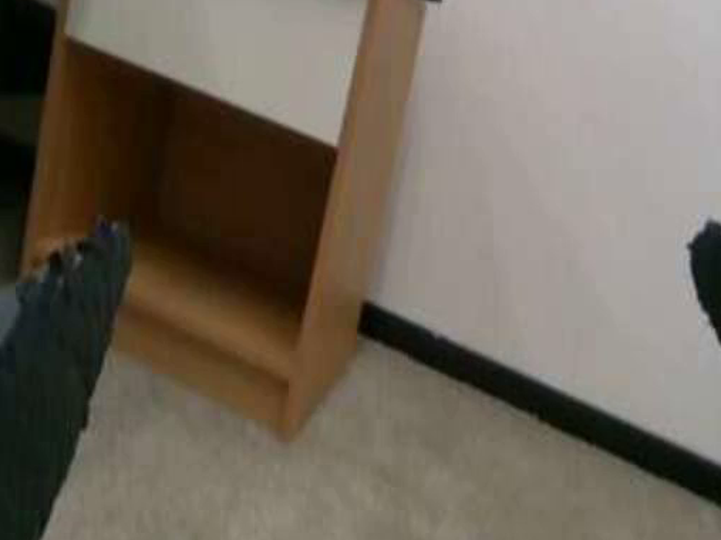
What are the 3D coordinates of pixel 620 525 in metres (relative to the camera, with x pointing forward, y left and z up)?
(0.937, -0.351, -0.258)

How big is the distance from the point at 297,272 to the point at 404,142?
9.48 inches

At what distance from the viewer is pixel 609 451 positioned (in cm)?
112.1

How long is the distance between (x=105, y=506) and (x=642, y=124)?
0.865 m

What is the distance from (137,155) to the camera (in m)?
1.083

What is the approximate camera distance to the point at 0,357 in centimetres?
8.5

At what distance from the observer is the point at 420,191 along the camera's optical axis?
115.6cm

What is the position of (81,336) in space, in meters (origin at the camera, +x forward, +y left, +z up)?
(0.106, 0.043, -0.008)

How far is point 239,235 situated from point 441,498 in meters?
0.498

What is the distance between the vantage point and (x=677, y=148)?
1.060 metres

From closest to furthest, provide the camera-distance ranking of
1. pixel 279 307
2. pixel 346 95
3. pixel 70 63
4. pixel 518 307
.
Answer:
1. pixel 346 95
2. pixel 70 63
3. pixel 279 307
4. pixel 518 307

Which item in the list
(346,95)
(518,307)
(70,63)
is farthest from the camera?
(518,307)

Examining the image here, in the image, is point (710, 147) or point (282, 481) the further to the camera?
point (710, 147)

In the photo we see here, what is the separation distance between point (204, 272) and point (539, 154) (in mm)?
546

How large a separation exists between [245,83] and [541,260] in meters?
0.560

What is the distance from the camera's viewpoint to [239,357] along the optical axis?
846 mm

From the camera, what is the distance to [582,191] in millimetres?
1098

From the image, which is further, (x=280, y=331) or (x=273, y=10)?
(x=280, y=331)

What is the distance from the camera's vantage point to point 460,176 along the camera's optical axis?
3.740ft

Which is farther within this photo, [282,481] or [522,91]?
[522,91]

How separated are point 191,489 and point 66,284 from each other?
2.137 ft

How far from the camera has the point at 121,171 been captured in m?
1.048

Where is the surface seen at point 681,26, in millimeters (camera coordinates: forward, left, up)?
(1044, -490, 280)
